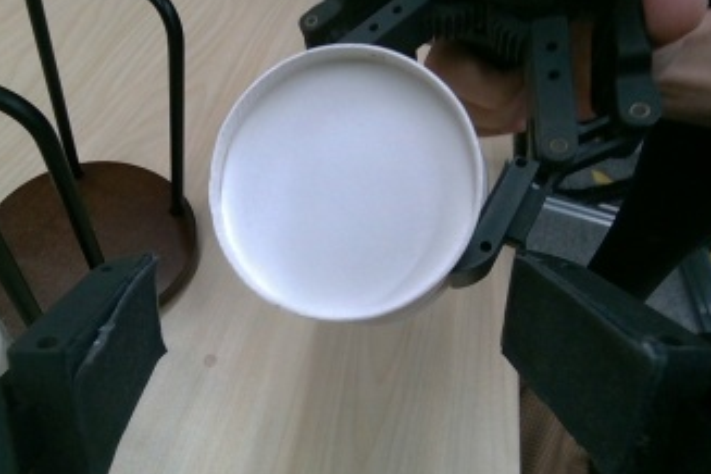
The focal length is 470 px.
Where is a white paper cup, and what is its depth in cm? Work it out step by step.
Pixel: (348, 166)
Edge pixels: (294, 312), (396, 55)
Apparent size = √((396 - 294)² + (312 - 55)²) = 277 px
Actual size ≈ 8.2 cm
Distance = focal length · actual size / apparent size = 470 · 8.2 / 277 = 13.9 cm
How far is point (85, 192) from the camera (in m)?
0.26
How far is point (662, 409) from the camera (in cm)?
6.0
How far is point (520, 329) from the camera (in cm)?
8.9
